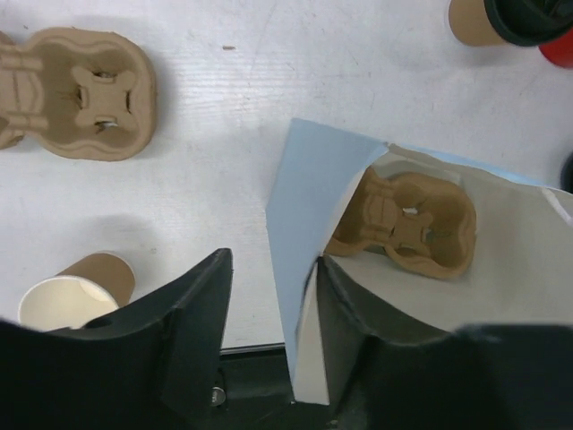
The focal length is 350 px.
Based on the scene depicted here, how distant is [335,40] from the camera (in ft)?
1.16

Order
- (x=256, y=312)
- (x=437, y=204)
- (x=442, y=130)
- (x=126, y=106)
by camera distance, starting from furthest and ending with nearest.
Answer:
(x=256, y=312)
(x=442, y=130)
(x=437, y=204)
(x=126, y=106)

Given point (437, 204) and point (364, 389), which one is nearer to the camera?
point (364, 389)

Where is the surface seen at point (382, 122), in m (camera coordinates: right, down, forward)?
(0.107, -0.105, 0.382)

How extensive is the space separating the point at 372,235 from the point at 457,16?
0.22 metres

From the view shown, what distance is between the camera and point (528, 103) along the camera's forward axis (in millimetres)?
391

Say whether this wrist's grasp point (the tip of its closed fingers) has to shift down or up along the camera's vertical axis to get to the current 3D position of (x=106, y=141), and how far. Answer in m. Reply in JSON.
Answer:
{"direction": "up", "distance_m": 0.086}

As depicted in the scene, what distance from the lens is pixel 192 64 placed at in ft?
1.14

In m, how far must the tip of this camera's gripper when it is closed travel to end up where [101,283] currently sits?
0.24

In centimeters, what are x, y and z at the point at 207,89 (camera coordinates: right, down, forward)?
(-7.9, -13.2, 35.6)

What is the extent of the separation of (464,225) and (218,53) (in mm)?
294

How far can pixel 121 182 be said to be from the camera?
374mm

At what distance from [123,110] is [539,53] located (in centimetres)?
44.0

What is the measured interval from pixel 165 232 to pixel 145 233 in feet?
0.07

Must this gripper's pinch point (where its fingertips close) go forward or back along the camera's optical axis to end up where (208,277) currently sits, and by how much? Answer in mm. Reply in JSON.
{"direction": "back", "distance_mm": 40}

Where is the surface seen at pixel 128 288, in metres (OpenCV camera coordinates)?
(-0.166, 0.073, 0.373)

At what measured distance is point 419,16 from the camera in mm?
355

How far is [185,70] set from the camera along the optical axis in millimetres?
349

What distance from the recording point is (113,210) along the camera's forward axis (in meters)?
0.38

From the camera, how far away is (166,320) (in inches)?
3.01

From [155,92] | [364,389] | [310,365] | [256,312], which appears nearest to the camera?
[364,389]

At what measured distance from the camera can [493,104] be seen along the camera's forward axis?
1.272 feet

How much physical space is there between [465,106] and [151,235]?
0.38 meters

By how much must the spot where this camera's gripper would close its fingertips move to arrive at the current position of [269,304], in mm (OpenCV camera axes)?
(-14, 87, 283)

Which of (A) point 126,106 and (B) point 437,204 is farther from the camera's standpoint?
(B) point 437,204

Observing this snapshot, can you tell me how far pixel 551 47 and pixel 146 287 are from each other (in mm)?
512

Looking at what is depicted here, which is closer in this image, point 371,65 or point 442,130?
point 371,65
